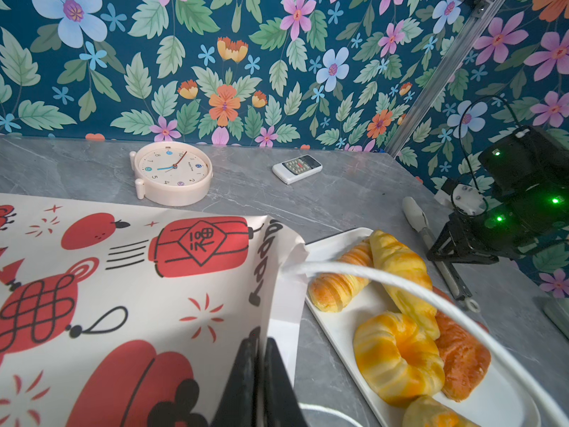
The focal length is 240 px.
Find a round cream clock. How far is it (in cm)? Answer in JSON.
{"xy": [171, 166], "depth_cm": 40.1}
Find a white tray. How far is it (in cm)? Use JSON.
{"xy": [499, 405], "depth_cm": 29.5}
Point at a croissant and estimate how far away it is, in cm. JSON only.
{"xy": [333, 289], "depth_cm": 31.3}
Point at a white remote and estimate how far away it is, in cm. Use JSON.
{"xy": [302, 166], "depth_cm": 54.3}
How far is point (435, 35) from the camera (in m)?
0.591
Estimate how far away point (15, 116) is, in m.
0.405
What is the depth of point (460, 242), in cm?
36.8
